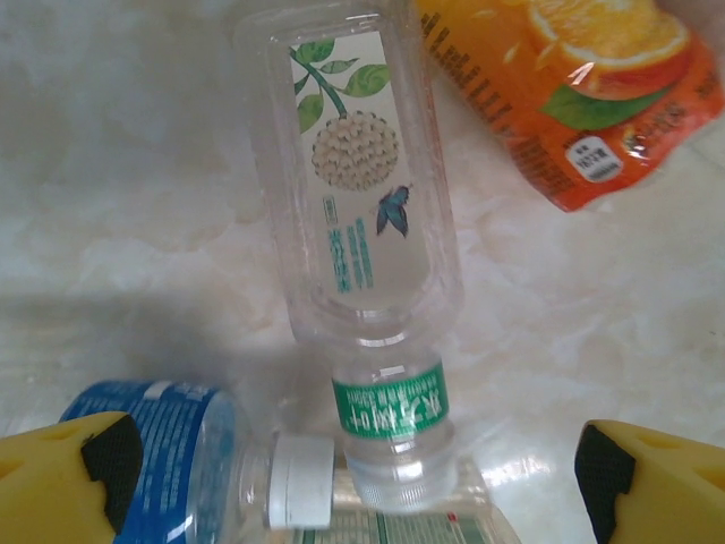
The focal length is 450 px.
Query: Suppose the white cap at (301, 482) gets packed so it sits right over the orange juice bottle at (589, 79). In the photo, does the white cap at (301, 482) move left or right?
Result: right
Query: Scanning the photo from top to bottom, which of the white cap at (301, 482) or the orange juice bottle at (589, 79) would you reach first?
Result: the orange juice bottle
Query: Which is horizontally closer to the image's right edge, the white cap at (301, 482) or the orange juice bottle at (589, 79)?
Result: the orange juice bottle
